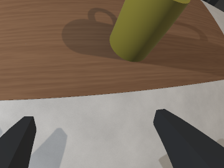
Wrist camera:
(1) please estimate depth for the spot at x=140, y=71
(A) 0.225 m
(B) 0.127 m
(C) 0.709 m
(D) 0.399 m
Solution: A
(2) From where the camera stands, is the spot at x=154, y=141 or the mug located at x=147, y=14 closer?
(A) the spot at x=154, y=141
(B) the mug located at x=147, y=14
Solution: B
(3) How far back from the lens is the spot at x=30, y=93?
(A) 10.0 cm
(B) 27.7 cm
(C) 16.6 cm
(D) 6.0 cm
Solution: C
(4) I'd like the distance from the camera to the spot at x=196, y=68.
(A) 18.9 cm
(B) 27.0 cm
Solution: B
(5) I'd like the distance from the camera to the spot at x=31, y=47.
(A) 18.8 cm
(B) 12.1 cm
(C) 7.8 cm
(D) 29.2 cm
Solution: A
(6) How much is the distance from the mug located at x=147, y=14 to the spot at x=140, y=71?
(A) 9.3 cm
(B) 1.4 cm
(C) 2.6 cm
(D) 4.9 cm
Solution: A
